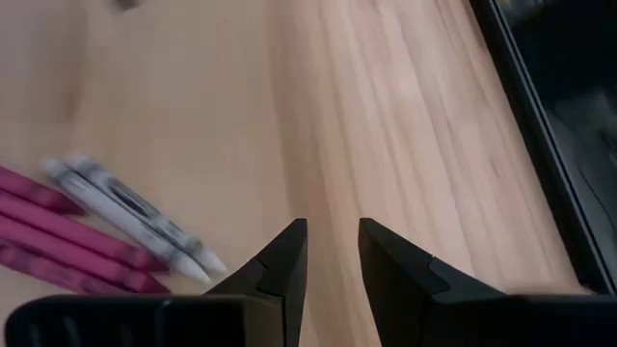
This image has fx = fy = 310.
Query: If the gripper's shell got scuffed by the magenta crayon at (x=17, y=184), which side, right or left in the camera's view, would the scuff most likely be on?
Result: Left.
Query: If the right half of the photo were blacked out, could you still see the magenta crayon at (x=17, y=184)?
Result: Yes.
